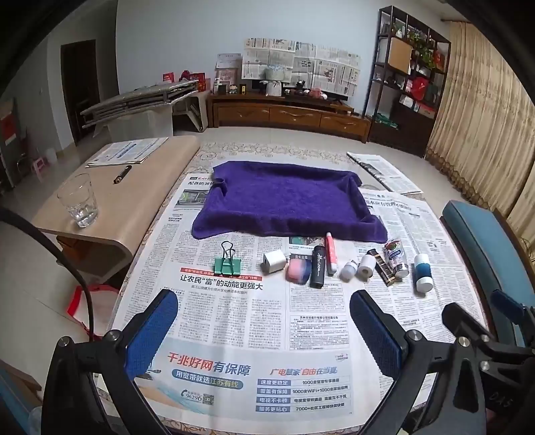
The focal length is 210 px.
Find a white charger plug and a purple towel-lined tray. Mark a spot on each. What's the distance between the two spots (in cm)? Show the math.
White charger plug: pixel (273, 263), depth: about 31.2 cm
Purple towel-lined tray: pixel (288, 201), depth: about 45.2 cm
Gap in the image plane: about 12.3 cm
Depth gap = 45.2 - 31.2 = 14.0 cm
Straight-line distance = sqrt(gap in the image plane^2 + depth gap^2) = sqrt(12.3^2 + 14.0^2) = 18.6 cm
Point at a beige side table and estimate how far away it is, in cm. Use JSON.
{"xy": [134, 201], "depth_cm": 37.1}
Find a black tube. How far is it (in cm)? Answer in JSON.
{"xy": [318, 268], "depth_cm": 32.5}
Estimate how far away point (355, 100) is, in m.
2.014
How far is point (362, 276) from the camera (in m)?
0.328
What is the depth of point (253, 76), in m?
1.725
